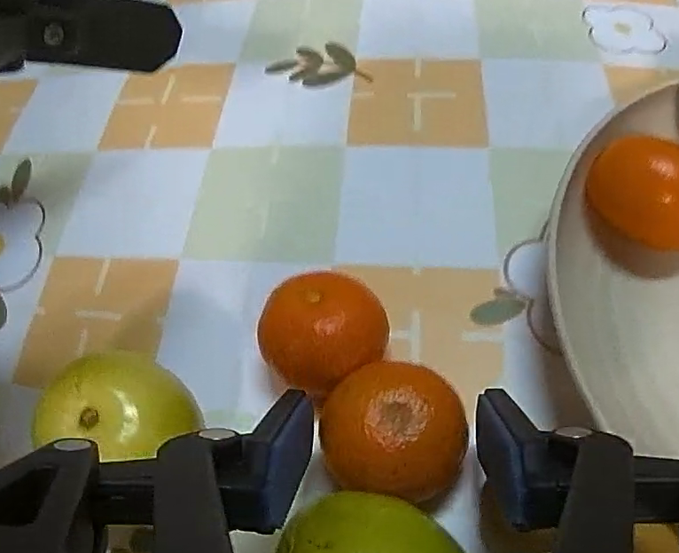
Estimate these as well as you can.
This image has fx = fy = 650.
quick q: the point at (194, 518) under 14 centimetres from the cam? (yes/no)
yes
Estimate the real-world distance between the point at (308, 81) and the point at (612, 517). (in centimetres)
24.0 centimetres
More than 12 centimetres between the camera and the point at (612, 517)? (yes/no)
no
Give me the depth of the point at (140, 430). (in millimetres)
154 millimetres
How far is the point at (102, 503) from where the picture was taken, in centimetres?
8.8 centimetres
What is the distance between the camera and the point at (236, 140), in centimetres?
26.2 centimetres
